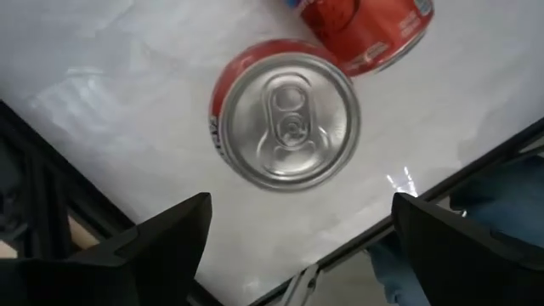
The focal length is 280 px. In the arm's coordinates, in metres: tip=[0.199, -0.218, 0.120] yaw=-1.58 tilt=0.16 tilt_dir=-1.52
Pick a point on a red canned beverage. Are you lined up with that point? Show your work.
Red canned beverage: pixel (369, 30)
Spot straight below the gripper: (263, 129)
Gap right in the picture: about 0.048 m
Gap up in the picture: about 0.068 m
Picture right, in the arm's axes = (cos(yaw), sin(yaw)) = (cos(-1.58), sin(-1.58)) = (-0.009, -1.000)
Picture up, in the arm's axes = (-sin(yaw), cos(yaw)) = (1.000, -0.009)
Move = gap right * picture right + gap up * picture up = 0.048 * (-0.009, -1.000) + 0.068 * (1.000, -0.009) = (0.068, -0.049) m
Goal = tip + move = (0.199, -0.218) + (0.068, -0.049) = (0.267, -0.267) m
Distance to move = sqrt(0.068^2 + (-0.049)^2) = 0.084 m
Lined up (within 0.02 m)? 0.084 >= 0.02, so no
